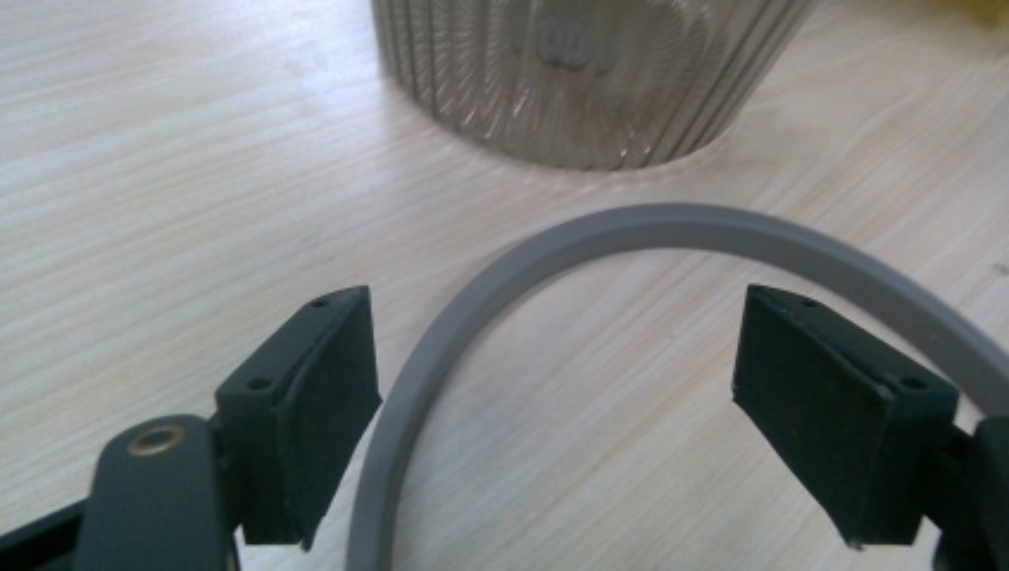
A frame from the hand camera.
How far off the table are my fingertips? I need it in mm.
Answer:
45 mm.
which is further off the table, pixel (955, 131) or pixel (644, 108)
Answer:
Pixel (644, 108).
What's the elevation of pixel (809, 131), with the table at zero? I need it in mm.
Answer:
0 mm.
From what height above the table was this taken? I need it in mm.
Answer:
144 mm.
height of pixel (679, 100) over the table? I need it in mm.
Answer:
36 mm.
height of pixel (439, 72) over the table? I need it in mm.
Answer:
26 mm.
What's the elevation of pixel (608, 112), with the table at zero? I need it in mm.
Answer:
31 mm.
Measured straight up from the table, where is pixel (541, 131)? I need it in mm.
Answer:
20 mm.
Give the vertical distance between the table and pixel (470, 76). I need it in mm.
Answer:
32 mm.
